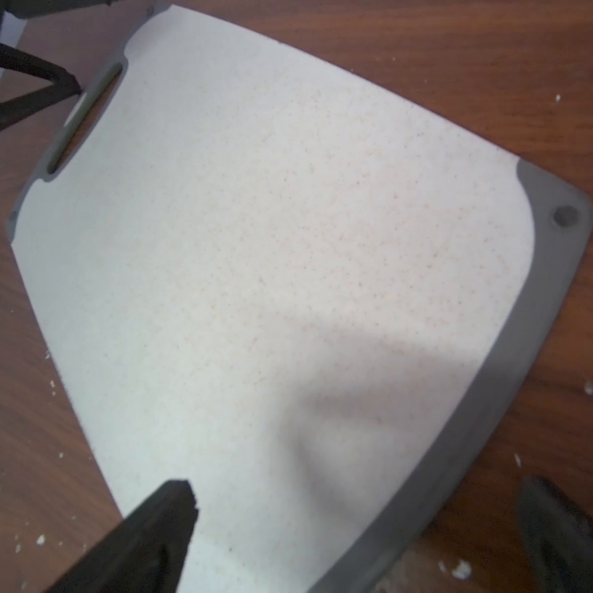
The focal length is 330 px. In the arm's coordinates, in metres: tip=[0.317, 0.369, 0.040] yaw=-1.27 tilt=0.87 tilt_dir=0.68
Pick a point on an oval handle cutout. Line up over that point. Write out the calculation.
Oval handle cutout: pixel (92, 113)
Spot straight below the gripper: (370, 476)
Error right in the image ≈ -0.236 m
Error up in the image ≈ 0.237 m
Image right, in the arm's axes = (cos(yaw), sin(yaw)) = (cos(-1.27), sin(-1.27)) = (0.296, -0.955)
Image up, in the arm's axes = (-sin(yaw), cos(yaw)) = (0.955, 0.296)
Move = error right × image right + error up × image up = -0.236 × (0.296, -0.955) + 0.237 × (0.955, 0.296) = (0.156, 0.296) m
New position = tip + move = (0.317, 0.369) + (0.156, 0.296) = (0.473, 0.665) m
Distance to move = √(0.156² + 0.296²) = 0.335 m
Lined up before the move (within 0.02 m)? 0.335 ≥ 0.02, so no
